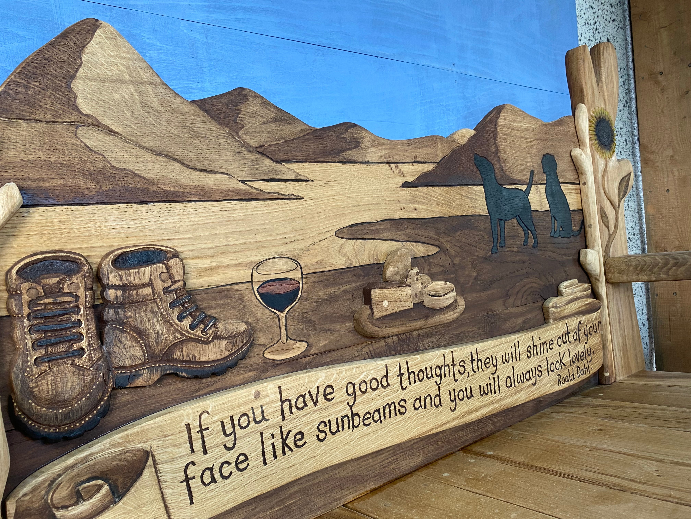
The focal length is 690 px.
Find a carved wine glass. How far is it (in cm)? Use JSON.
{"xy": [280, 299], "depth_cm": 97.7}
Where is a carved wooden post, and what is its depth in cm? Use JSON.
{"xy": [607, 192], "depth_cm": 155.0}
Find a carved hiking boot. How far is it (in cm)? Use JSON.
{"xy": [55, 347], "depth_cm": 80.6}
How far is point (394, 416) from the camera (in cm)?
106.7
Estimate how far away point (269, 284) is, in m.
0.969
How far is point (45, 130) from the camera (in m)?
0.827
